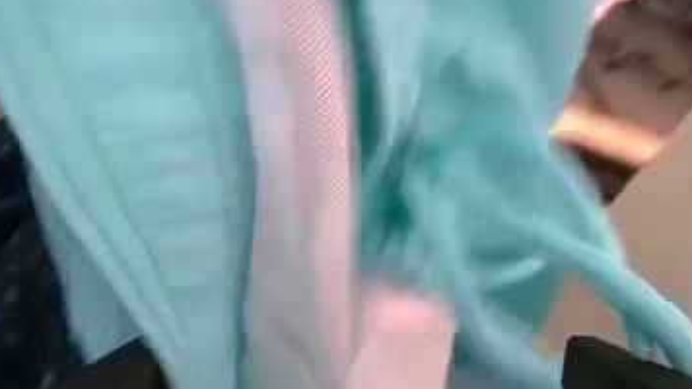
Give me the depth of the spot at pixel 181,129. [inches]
3.7in
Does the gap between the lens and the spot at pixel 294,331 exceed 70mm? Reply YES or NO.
YES
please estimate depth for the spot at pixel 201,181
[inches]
3.7in
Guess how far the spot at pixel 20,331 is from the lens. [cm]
18.9cm
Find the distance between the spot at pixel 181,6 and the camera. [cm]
9.6cm
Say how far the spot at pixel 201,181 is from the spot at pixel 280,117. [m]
0.015m
